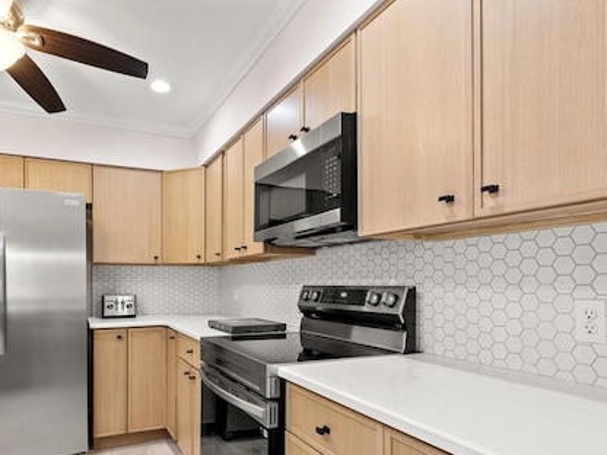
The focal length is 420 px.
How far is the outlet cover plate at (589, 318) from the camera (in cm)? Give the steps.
Opposite edges: (590, 299), (590, 343)
Real size ~ 11.6 cm
Size in the image = 343 - 299 = 44 px
Depth = focal length * real size / size in the image = 420 * 11.6 / 44 = 110.7 cm
